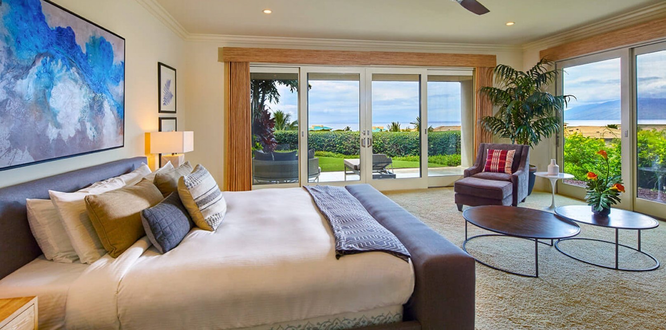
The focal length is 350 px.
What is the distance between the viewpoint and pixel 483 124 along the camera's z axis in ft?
19.1

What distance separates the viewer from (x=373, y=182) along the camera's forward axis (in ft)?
19.2

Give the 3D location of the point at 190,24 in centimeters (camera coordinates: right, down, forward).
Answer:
(-186, -183, 451)

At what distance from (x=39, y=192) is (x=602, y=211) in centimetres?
390

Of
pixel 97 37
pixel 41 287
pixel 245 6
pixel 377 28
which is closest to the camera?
pixel 41 287

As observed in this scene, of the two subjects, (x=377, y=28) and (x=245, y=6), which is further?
(x=377, y=28)

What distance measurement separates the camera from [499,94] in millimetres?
5555

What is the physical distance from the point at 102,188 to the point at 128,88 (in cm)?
144

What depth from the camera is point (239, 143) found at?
5.25 m

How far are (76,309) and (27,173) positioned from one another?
1.00m

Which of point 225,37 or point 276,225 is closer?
point 276,225

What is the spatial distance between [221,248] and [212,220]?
0.44 meters

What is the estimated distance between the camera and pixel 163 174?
7.86 feet

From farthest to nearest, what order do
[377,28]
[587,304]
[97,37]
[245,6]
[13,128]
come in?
[377,28]
[245,6]
[97,37]
[587,304]
[13,128]

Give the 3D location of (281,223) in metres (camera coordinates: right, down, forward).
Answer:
(-0.32, 0.37, 2.16)

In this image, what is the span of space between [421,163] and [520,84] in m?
1.97

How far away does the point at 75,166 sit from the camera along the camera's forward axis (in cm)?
235

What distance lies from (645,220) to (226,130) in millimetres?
4917

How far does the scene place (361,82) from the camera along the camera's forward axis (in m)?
5.68

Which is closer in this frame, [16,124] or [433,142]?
[16,124]

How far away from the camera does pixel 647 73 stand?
422cm

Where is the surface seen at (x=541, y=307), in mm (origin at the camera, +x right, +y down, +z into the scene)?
(1289, 880, 2131)

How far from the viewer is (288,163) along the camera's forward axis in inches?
219
